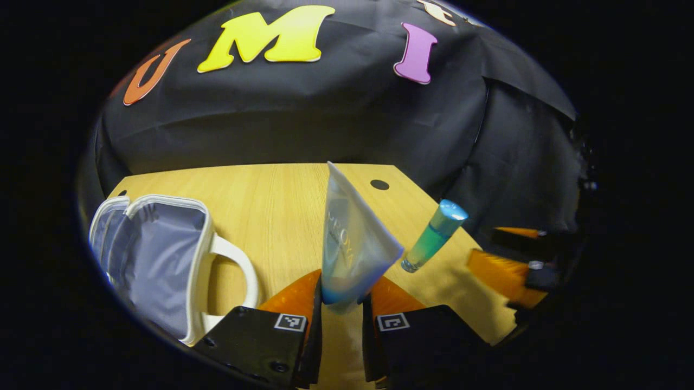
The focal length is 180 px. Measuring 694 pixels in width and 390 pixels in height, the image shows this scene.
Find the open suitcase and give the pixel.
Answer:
(157, 254)

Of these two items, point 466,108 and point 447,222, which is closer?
point 447,222

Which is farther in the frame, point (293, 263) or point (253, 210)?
point (253, 210)

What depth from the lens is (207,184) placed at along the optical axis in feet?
1.063

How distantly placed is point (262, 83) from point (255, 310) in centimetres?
47.9

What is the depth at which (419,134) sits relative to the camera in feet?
1.759

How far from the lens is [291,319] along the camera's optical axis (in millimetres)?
62

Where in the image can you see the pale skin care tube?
(352, 238)

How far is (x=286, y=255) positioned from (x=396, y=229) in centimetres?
20.9

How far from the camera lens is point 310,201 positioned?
1.155 feet

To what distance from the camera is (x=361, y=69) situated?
343 mm

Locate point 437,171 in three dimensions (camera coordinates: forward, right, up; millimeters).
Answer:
(691, 413, 130)

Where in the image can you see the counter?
(276, 200)

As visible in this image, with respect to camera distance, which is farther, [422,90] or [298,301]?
[422,90]

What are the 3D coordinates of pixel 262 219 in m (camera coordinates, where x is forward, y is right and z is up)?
(0.282, -0.150, -0.046)

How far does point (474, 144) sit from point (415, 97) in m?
0.390

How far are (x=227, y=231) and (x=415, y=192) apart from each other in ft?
1.530

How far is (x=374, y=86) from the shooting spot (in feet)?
1.275

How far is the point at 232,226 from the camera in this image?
9.90 inches

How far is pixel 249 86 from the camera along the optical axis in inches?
11.34
